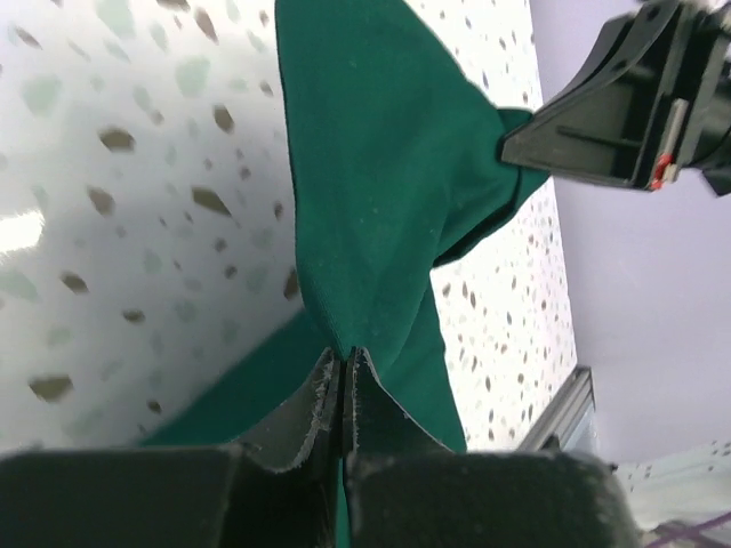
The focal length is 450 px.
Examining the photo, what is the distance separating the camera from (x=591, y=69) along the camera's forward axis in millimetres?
265

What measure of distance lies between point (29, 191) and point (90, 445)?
0.479ft

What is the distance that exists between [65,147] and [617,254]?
792 millimetres

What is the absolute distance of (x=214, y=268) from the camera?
31.1cm

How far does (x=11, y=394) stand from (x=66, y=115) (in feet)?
0.504

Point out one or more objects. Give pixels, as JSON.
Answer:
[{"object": "cloth", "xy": [377, 171]}]

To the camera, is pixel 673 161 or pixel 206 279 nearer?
pixel 673 161

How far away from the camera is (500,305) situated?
2.028ft

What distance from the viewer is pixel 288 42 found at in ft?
0.518

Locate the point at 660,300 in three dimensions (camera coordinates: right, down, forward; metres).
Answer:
(0.488, 0.039, 0.748)

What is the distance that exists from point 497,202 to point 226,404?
22.3 centimetres

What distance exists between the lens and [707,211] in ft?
2.182

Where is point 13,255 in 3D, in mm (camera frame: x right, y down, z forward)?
(-188, -12, 230)

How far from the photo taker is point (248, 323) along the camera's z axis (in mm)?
330

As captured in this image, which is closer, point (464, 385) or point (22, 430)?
point (22, 430)

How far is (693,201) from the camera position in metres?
0.671

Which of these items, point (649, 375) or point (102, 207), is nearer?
point (102, 207)

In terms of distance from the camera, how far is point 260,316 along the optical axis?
338 mm
